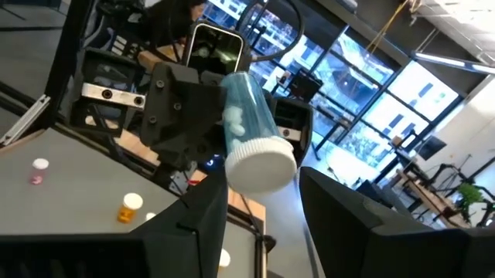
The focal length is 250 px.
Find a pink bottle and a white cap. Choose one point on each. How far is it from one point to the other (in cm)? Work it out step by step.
Pink bottle: at (40, 163), depth ≈ 56.3 cm
White cap: at (260, 162), depth ≈ 9.1 cm
Offset in the image plane ≈ 47.5 cm
Depth offset = 56.3 - 9.1 = 47.2 cm
Straight-line distance = √(offset in the image plane² + depth offset²) = √(47.5² + 47.2²) = 67.0 cm
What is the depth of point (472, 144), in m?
3.606
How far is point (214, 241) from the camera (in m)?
0.079
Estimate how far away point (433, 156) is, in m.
3.893
